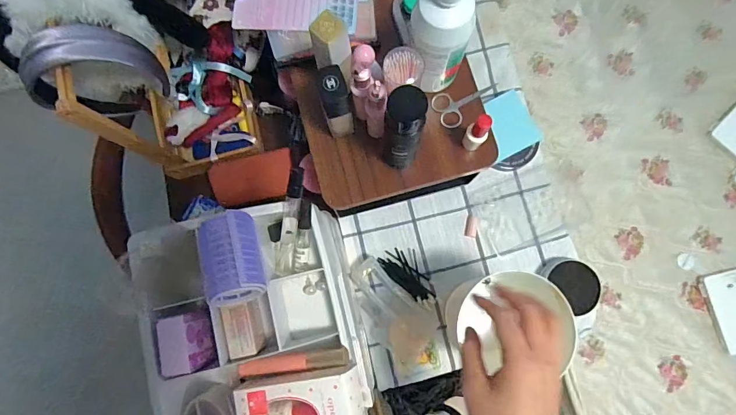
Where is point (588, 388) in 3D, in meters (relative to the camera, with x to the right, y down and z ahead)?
(0.499, 0.410, 0.910)

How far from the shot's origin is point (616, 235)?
958mm

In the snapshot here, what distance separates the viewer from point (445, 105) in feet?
1.615

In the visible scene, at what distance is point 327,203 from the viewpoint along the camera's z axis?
47.9cm

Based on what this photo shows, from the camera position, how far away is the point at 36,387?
149.2cm

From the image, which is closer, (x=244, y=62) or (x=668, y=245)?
(x=244, y=62)

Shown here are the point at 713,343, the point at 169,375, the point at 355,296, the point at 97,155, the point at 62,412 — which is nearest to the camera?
the point at 169,375

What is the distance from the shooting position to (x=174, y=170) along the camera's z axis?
23.91 inches

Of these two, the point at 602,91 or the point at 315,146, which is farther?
the point at 602,91

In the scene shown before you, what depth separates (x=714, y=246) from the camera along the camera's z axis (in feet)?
3.116

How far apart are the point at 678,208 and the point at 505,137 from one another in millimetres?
637

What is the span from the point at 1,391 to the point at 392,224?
66.05 inches

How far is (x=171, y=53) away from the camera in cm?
65.0

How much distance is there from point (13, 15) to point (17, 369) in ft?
5.209

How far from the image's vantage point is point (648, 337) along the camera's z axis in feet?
3.004

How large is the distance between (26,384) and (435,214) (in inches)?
67.82

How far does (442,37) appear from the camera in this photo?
38.8 centimetres

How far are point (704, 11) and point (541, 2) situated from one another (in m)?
0.421

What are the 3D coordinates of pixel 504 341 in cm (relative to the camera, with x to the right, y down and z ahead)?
(11.3, 11.1, 33.4)

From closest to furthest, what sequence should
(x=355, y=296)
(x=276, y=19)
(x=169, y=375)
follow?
(x=169, y=375)
(x=276, y=19)
(x=355, y=296)

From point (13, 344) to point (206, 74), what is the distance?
1.520 meters

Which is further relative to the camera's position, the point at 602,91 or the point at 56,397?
the point at 56,397

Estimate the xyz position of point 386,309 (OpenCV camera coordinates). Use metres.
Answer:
(0.027, 0.145, 0.569)
